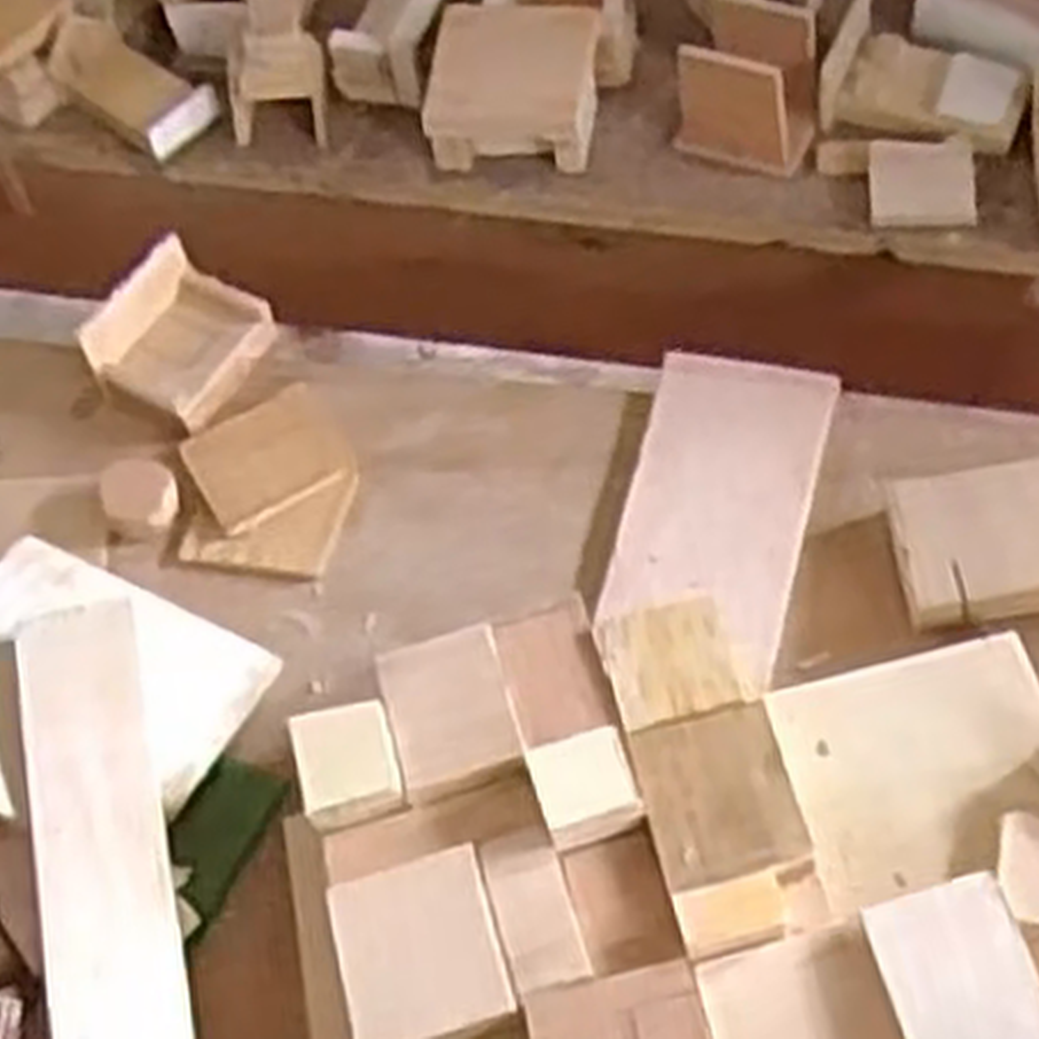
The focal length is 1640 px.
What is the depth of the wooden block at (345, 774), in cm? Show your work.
Endpoints: (335, 706), (359, 822)
Real size ≈ 4.8 cm
Size in the image = √((359 - 335)² + (822 - 706)²) = 118 px
Depth = focal length × real size / size in the image = 1640 × 4.8 / 118 = 66.7 cm
